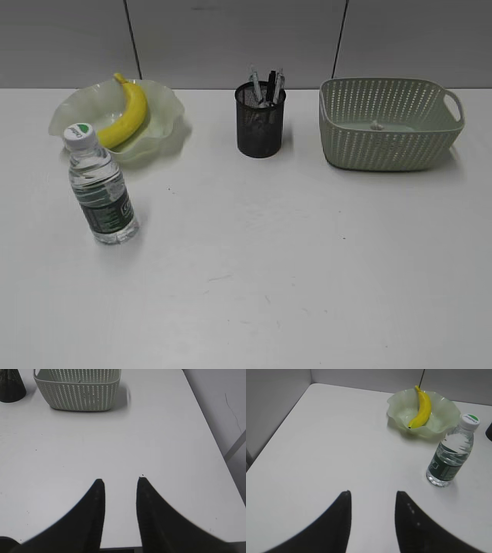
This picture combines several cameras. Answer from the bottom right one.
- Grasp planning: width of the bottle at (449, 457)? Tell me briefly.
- That'd be about 5.8 cm.
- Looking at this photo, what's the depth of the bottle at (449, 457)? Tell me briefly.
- 36.6 cm or so.
